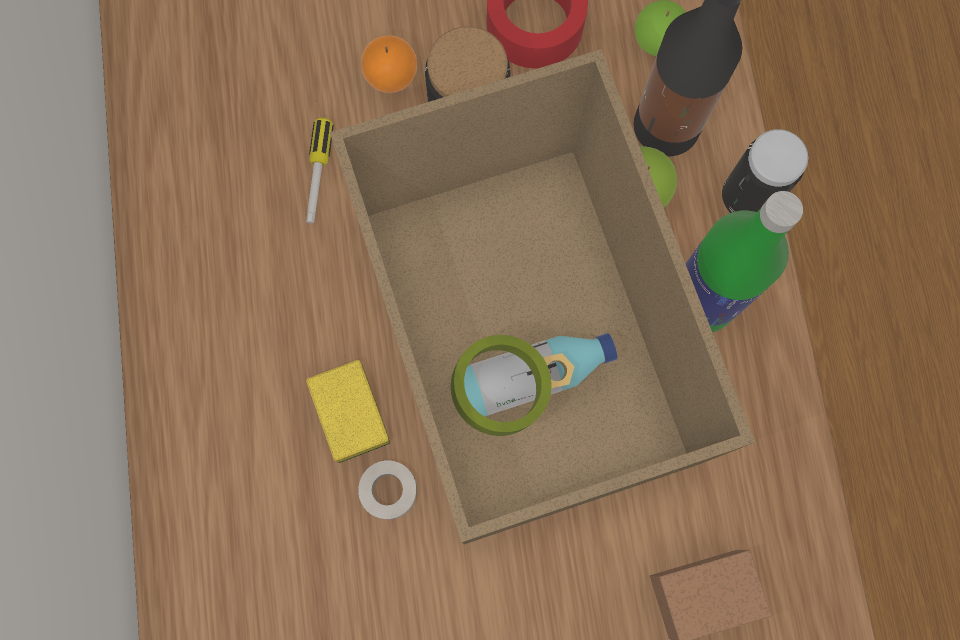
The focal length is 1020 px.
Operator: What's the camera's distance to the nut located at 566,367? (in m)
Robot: 1.022m
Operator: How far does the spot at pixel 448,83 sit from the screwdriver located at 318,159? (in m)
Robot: 0.196m
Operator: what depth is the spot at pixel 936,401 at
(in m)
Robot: 1.900m
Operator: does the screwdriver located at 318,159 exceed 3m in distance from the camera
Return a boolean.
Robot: false
